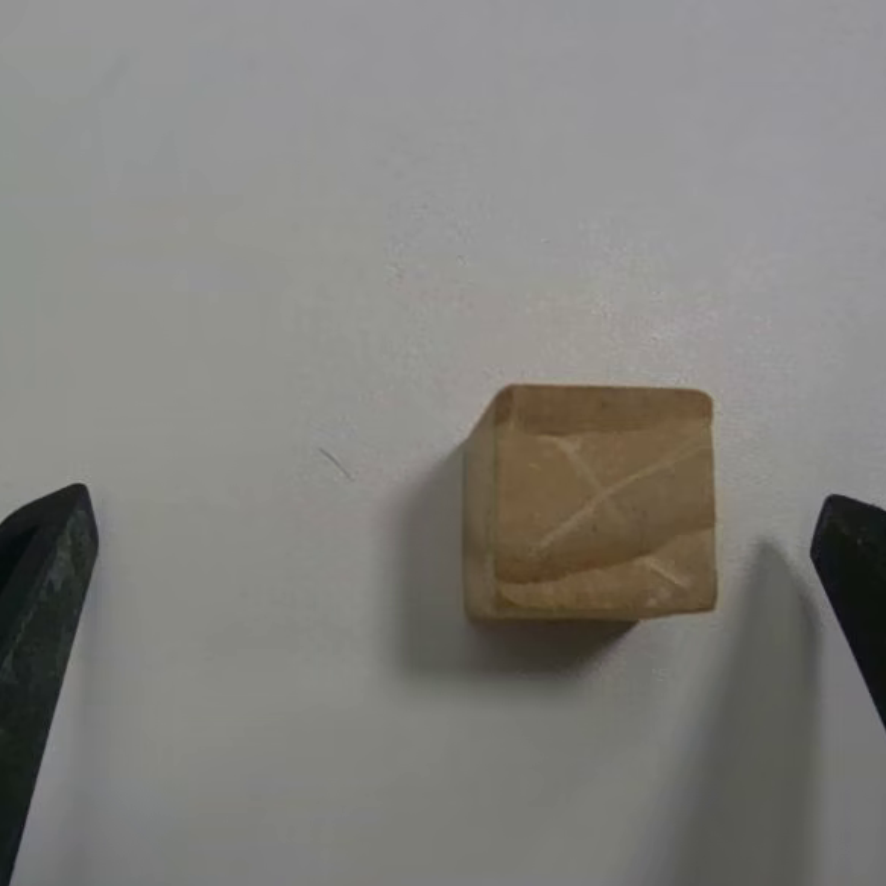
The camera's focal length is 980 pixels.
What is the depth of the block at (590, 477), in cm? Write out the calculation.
Actual size ≈ 2.6 cm
Endpoints: (588, 618), (592, 386)
Size in pixels = √((592 - 588)² + (618 - 386)²) = 232 px
Distance from the camera = focal length × actual size / size in pixels = 980 × 2.6 / 232 = 11.0 cm
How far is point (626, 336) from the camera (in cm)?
13.8
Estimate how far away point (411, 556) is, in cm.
13.4
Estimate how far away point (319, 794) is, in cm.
13.0
